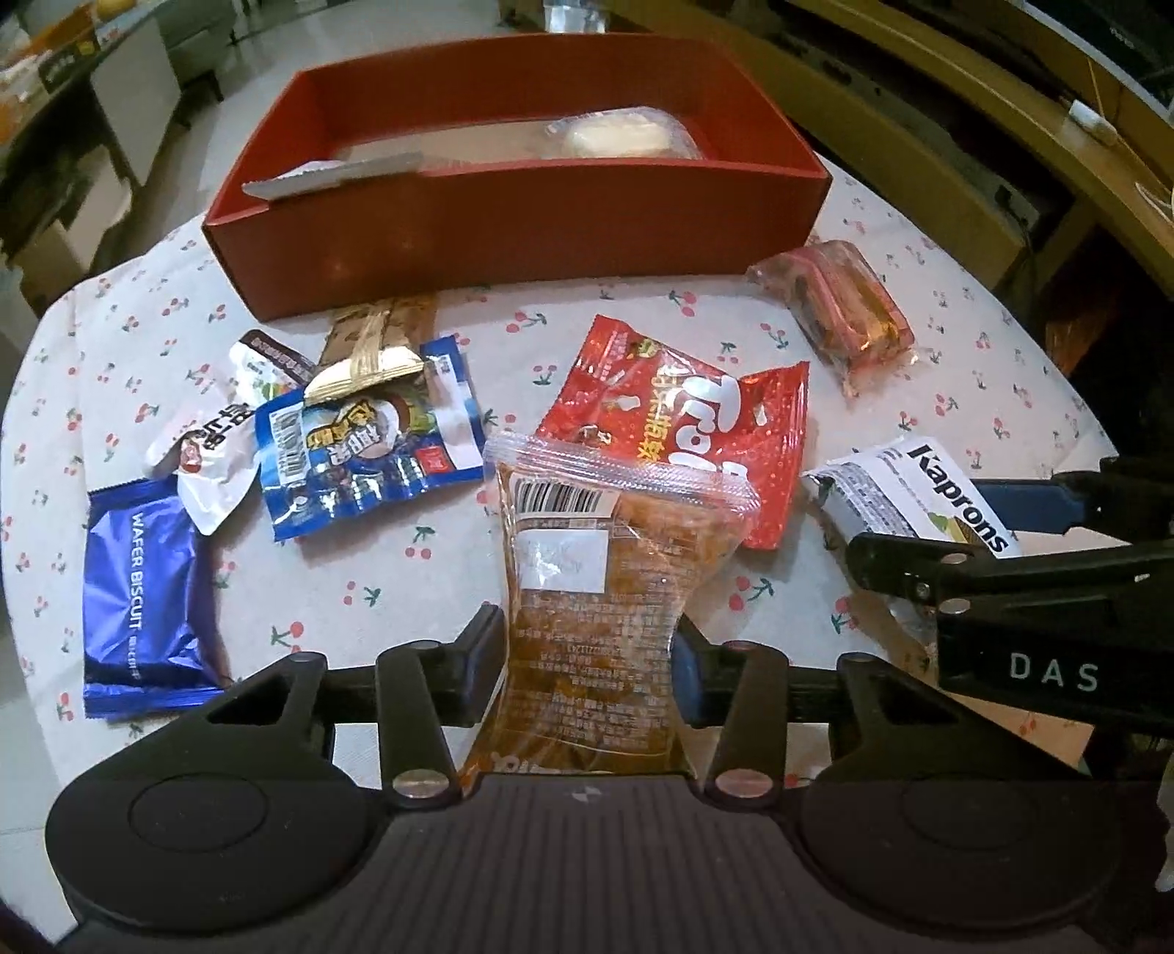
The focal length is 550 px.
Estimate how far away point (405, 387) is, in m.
0.207
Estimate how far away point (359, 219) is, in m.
0.196
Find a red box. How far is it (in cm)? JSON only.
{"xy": [536, 220], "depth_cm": 21.8}
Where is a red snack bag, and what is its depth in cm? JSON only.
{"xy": [637, 398], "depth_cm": 20.7}
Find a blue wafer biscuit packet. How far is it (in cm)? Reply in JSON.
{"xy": [148, 614], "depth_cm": 16.0}
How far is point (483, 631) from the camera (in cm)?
12.4
